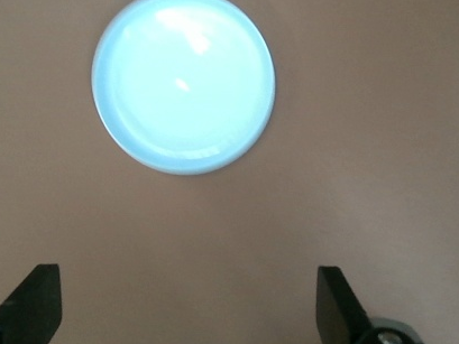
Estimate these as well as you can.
To center on the blue plate @ <183, 80>, the arm must translate left.
For the fingertips to be even with the blue plate @ <183, 80>, the arm must advance 30.1 cm.
In the gripper's frame, the blue plate @ <183, 80> sits relative to its pointing line, up or down, at 8.4 cm up.
